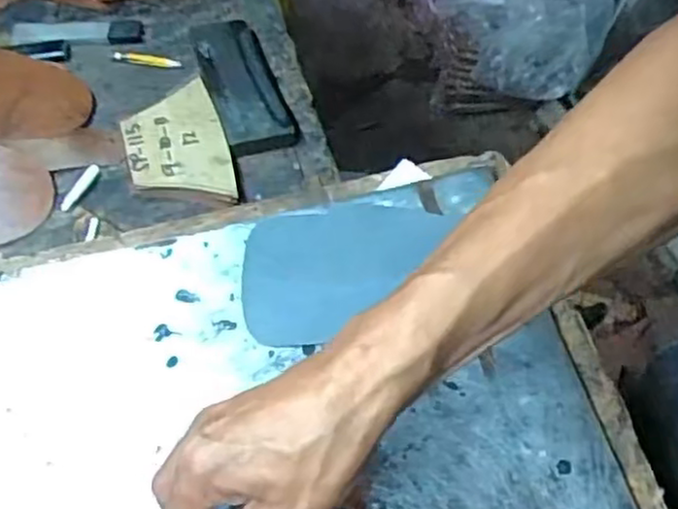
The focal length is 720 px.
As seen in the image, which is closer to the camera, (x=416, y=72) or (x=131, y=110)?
(x=131, y=110)

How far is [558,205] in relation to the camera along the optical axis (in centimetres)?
31.0

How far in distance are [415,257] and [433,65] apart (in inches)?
58.95

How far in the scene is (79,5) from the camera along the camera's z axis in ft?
2.240

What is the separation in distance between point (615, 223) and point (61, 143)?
417mm

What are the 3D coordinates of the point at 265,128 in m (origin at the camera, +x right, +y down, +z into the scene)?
(-0.056, -0.096, 0.555)

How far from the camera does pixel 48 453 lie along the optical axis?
40.6 cm

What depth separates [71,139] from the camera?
1.833 feet

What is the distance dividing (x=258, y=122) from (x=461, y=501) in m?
0.317

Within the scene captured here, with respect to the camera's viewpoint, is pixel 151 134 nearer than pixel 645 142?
No

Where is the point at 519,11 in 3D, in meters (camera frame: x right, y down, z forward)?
(0.410, -0.553, 1.645)

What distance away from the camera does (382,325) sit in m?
0.312

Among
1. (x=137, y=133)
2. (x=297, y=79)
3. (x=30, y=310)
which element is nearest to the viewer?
(x=30, y=310)

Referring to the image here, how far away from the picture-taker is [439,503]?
387 mm

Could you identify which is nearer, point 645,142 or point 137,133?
point 645,142

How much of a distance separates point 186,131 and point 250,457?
0.317 metres

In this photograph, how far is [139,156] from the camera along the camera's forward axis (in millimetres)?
539

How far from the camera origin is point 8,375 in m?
0.436

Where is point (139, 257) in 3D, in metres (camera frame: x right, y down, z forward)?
(-0.131, 0.002, 0.474)

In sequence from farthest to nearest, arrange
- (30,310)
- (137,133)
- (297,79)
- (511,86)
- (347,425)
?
(511,86), (297,79), (137,133), (30,310), (347,425)

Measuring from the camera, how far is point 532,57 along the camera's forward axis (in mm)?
1591

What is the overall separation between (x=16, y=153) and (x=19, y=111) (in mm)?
48

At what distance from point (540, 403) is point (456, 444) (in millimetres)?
54
